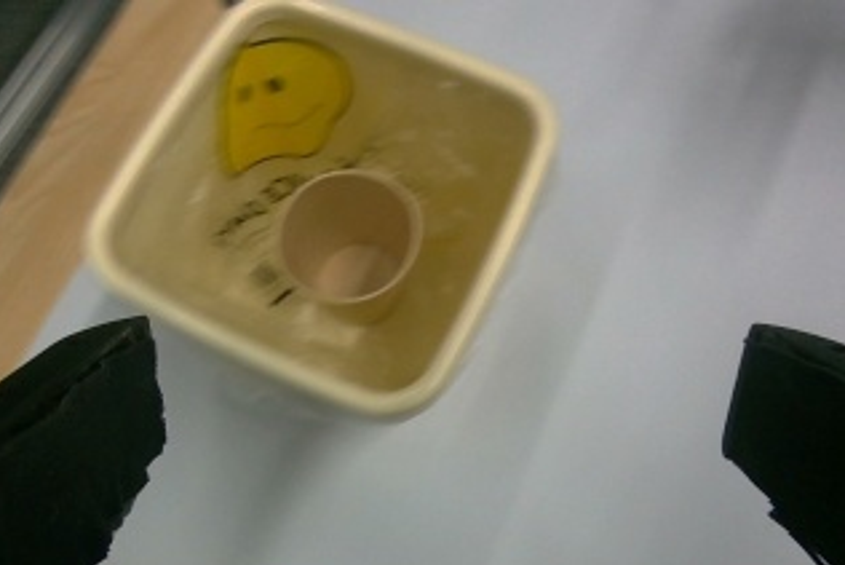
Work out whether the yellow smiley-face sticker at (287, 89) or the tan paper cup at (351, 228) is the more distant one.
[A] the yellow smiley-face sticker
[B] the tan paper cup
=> B
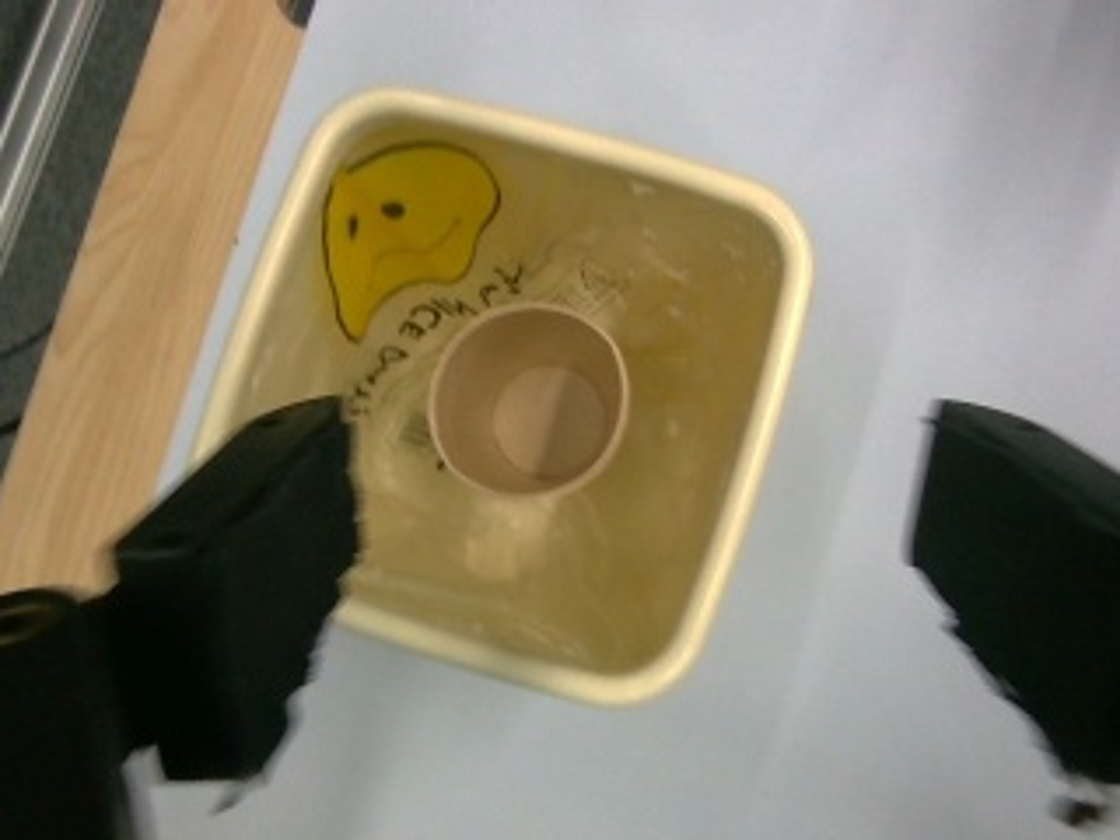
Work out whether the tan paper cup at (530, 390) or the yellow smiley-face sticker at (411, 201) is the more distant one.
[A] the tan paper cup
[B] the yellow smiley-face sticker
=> A
